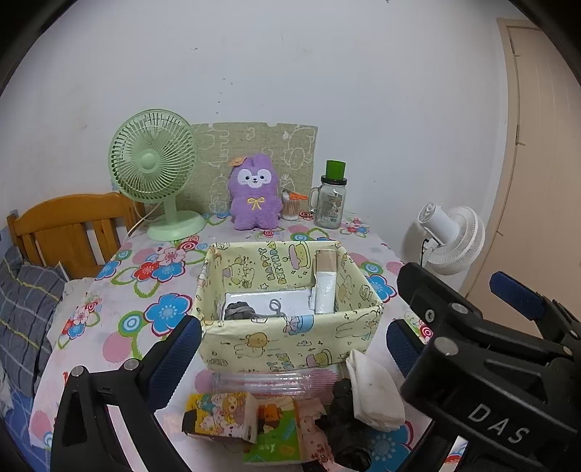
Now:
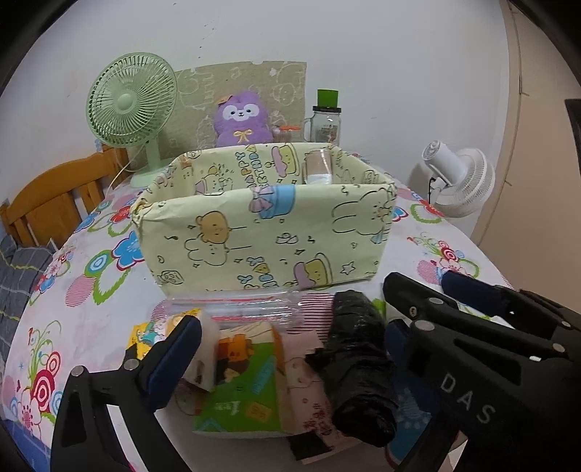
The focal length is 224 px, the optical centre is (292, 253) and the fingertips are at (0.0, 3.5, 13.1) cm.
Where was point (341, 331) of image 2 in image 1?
[339, 408]
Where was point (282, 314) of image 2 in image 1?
[298, 391]
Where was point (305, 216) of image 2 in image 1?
[318, 332]
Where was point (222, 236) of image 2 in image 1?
[262, 344]
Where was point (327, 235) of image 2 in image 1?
[331, 339]
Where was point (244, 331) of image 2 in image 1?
[275, 402]
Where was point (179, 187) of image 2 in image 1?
[213, 280]
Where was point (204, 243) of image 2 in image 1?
[248, 346]
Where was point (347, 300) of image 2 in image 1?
[343, 388]
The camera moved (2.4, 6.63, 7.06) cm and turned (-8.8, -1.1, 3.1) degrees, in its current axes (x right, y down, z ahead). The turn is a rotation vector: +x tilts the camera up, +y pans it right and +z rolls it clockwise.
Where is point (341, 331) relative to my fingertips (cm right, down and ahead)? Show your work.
Match in image 1: (339, 408)
Lens distortion: too large to triangulate
Estimated depth: about 12.8 cm
Right of the camera: about 3.0 cm
Down from the camera: about 4.7 cm
Offset = (right, down, depth) - fingertips = (3.0, 4.7, 12.8) - (0.0, 3.5, 13.1) = (3.0, 1.2, -0.3) cm
Would the fingertips close on that exact spot? maybe
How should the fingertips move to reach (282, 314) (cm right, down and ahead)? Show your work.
Match in image 1: (298, 391)
Lens distortion: too large to triangulate
Estimated depth: about 16.2 cm
Right of the camera = (x - centre x) * depth / focal length = (282 - 292) * 16.2 / 224 = -0.7 cm
Down from the camera = (y - centre y) * depth / focal length = (314 - 253) * 16.2 / 224 = 4.4 cm
Offset = (right, down, depth) - fingertips = (-0.7, 4.4, 16.2) - (0.0, 3.5, 13.1) = (-0.7, 0.9, 3.1) cm
Would the fingertips close on that exact spot? no
